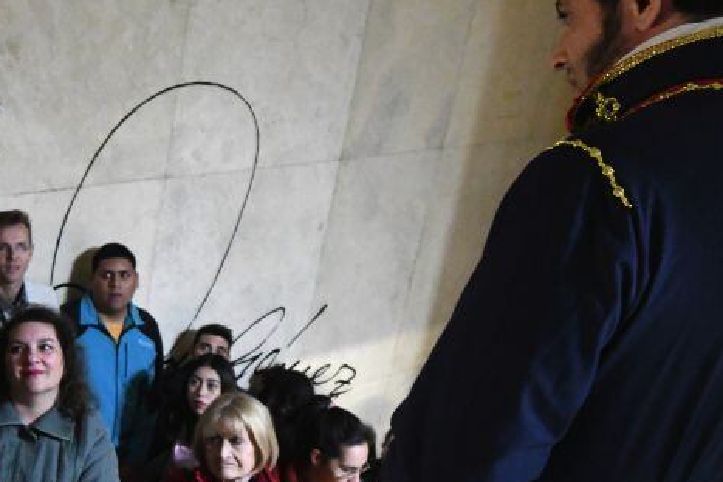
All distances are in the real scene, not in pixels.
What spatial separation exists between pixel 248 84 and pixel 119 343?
148cm

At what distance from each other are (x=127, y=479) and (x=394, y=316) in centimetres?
282

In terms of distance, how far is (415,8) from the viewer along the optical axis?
6.17 m

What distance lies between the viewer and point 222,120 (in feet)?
17.6

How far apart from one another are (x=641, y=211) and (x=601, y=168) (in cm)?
7

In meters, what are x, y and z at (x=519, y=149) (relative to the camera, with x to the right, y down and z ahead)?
(1.00, -0.58, 7.34)

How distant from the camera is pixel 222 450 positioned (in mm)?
3224

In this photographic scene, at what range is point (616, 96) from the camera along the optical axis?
1.46 meters

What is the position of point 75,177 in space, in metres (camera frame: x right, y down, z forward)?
(-1.24, -0.28, 4.76)

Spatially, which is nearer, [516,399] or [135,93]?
[516,399]

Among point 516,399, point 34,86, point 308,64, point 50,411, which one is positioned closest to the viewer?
point 516,399

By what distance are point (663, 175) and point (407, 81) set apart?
5030 millimetres

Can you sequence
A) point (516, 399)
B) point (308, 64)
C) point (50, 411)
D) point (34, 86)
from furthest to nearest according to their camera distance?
point (308, 64) → point (34, 86) → point (50, 411) → point (516, 399)

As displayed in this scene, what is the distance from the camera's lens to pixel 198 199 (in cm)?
542

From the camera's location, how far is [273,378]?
4.68 metres

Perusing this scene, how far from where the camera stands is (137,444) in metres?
4.73

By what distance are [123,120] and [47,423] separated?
2.22 meters

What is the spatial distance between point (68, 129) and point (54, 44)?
37 centimetres

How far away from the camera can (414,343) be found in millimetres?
7304

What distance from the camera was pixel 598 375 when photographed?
54.3 inches

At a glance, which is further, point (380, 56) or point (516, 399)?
point (380, 56)

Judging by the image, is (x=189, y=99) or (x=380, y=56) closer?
(x=189, y=99)

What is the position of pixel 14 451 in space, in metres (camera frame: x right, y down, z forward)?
(-0.93, 0.56, 2.90)
